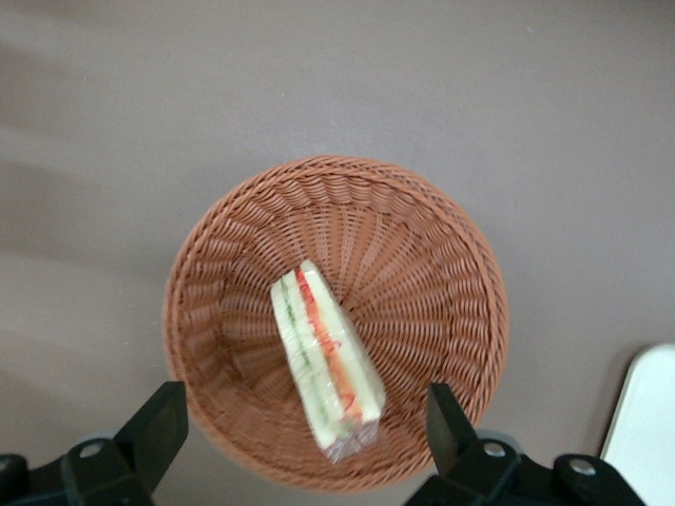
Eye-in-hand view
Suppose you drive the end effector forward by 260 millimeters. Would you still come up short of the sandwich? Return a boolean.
false

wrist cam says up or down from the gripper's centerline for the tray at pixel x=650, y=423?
down

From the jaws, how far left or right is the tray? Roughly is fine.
right by 322 millimeters

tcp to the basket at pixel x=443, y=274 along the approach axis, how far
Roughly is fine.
222 millimeters

